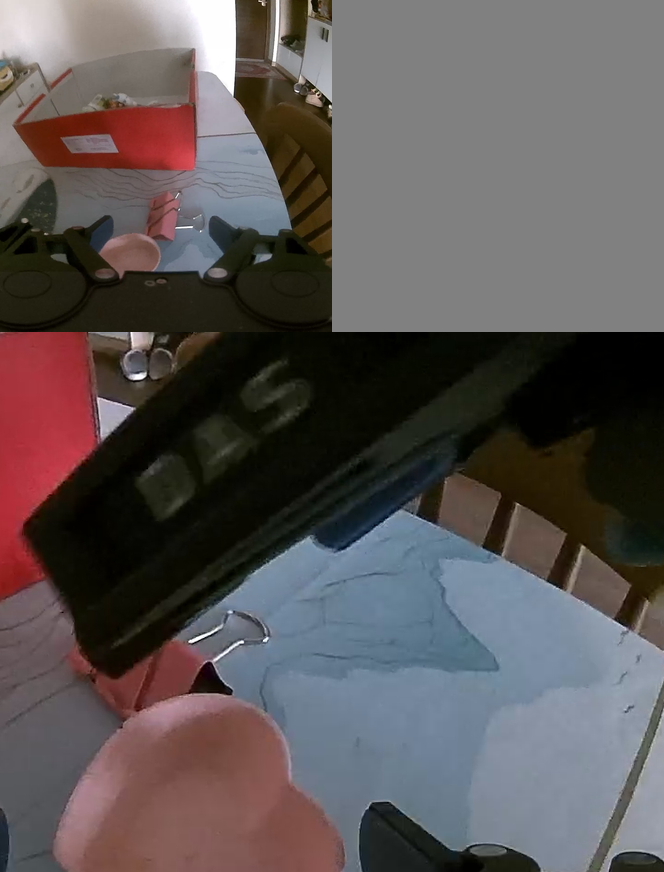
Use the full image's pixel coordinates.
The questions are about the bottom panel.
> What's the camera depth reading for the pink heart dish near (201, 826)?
14.7 cm.
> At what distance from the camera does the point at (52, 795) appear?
17.6 cm.
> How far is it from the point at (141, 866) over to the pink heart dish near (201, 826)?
1.7 cm.
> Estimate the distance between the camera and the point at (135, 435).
8.1 cm.
